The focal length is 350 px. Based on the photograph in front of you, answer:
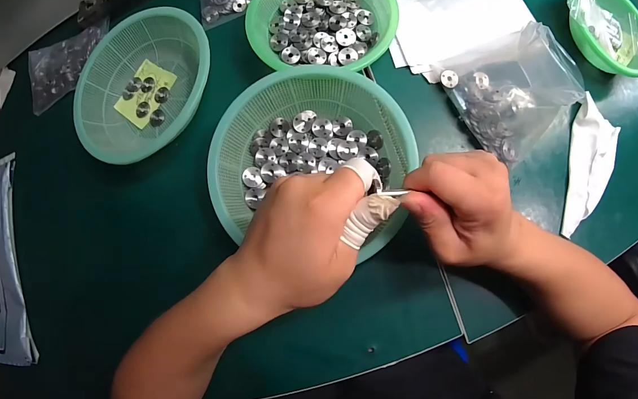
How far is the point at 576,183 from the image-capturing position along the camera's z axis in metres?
0.334

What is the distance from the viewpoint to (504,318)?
33.1 cm

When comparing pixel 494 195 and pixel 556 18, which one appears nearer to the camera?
pixel 494 195

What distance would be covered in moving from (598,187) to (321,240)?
0.364 m

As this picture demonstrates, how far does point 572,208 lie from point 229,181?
1.276ft

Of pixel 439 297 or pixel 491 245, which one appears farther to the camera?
pixel 439 297

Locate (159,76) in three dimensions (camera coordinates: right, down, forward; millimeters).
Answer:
(-209, -149, 389)

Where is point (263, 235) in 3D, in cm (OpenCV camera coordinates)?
(-3.7, 2.4, 22.5)

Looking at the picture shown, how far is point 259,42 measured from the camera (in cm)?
33.9

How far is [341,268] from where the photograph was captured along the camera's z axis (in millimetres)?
219

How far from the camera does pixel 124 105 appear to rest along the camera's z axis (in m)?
0.390

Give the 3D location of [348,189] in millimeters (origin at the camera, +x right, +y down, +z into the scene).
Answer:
(18, -6, 216)

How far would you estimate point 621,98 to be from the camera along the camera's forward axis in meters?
0.341

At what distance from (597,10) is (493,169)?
1.164 feet

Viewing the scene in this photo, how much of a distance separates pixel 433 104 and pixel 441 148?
5.3 centimetres

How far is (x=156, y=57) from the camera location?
1.297 ft

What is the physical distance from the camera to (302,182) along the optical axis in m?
0.218

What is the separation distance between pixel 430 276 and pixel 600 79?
1.288 feet

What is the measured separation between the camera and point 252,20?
0.338m

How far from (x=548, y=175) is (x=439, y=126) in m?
0.147
